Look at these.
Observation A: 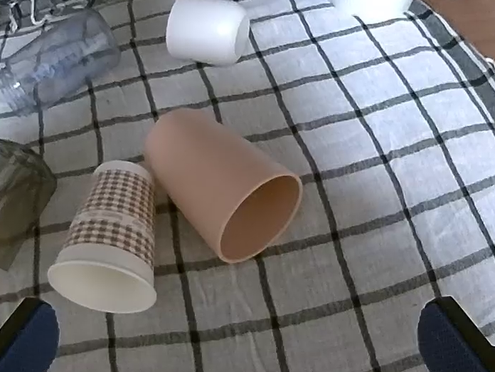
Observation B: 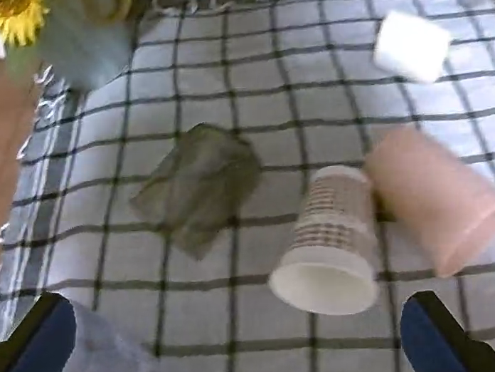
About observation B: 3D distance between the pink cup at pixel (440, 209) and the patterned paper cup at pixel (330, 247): 8.2 centimeters
